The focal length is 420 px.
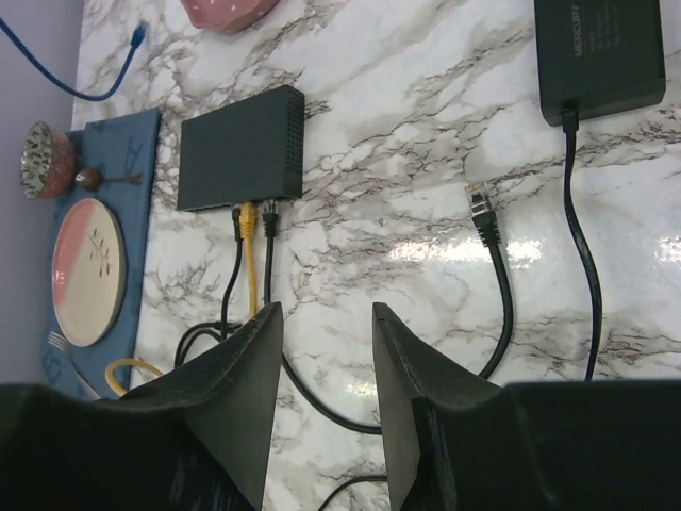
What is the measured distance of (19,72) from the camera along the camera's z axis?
25.87 inches

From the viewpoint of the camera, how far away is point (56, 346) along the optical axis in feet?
2.087

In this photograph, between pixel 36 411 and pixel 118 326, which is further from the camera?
pixel 118 326

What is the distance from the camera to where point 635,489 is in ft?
0.093

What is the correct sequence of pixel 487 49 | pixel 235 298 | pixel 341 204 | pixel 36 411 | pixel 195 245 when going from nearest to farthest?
pixel 36 411 < pixel 487 49 < pixel 341 204 < pixel 235 298 < pixel 195 245

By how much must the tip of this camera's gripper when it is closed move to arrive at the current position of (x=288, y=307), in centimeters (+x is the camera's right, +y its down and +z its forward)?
(-4.4, 2.5, 23.2)

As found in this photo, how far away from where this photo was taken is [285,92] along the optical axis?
0.368m

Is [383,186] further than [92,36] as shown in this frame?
No

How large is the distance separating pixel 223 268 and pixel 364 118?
0.693 ft

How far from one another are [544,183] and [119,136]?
0.548 metres

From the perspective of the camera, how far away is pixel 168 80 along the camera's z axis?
526 millimetres

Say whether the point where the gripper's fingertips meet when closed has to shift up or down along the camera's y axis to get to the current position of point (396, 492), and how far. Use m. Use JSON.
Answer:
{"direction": "down", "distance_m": 0.028}

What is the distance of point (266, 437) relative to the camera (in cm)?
11.3

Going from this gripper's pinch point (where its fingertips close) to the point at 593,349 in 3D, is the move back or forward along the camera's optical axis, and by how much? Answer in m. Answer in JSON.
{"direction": "forward", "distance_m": 0.075}

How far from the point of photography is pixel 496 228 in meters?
0.269

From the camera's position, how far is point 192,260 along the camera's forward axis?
47.0 centimetres

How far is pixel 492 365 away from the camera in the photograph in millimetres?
270

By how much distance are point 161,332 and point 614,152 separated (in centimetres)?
47.8

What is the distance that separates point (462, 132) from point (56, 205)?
666 millimetres

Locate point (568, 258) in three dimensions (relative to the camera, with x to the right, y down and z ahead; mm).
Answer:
(138, 0, 254)

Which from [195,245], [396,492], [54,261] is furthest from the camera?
[54,261]

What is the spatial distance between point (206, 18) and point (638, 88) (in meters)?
0.439

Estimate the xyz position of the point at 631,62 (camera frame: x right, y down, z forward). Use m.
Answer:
(0.148, -0.100, 0.211)

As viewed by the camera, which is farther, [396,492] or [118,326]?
[118,326]

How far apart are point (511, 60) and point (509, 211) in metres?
0.104

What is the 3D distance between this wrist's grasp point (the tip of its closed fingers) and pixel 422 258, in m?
0.174

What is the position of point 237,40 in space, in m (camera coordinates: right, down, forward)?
(-0.115, -0.236, 0.452)
